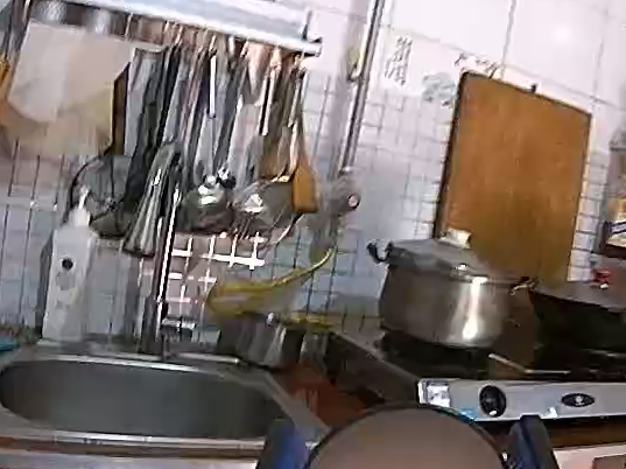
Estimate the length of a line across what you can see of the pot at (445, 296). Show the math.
Physical span: about 27.7 cm
Edges: (379, 303), (527, 278)
Span in pixels = sqrt((527 - 379)^2 + (303 - 278)^2) = 150 px
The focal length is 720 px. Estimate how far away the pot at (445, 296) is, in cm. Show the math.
Distance = focal length * physical span / span in pixels = 720 * 27.7 / 150 = 133.0 cm
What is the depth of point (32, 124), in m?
1.089
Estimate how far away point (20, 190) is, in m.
1.213
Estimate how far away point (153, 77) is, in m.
1.266
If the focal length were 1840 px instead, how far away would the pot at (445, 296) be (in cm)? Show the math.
Distance = focal length * physical span / span in pixels = 1840 * 27.7 / 150 = 339.8 cm
